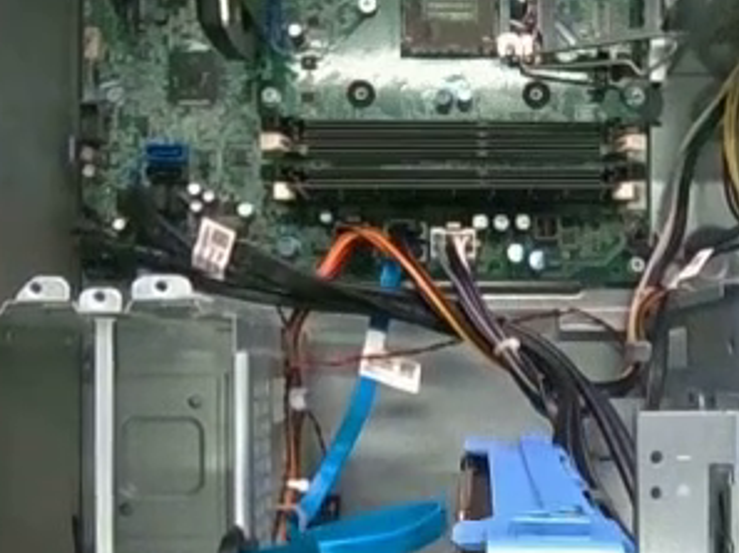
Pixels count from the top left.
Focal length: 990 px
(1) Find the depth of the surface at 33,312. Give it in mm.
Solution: Maybe 311 mm.
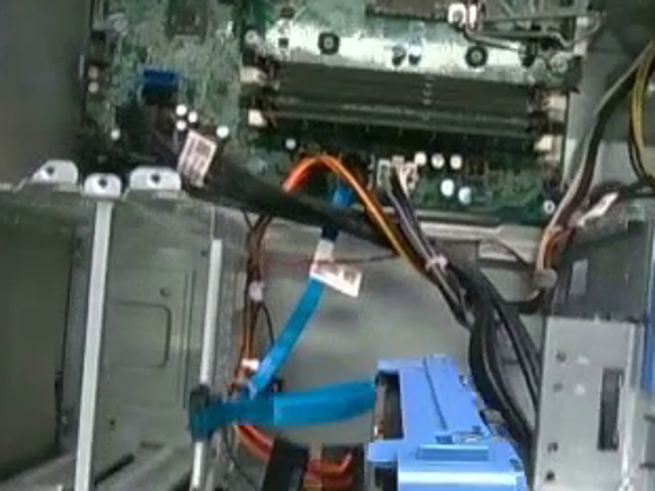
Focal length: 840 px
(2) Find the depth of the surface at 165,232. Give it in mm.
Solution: Maybe 444 mm.
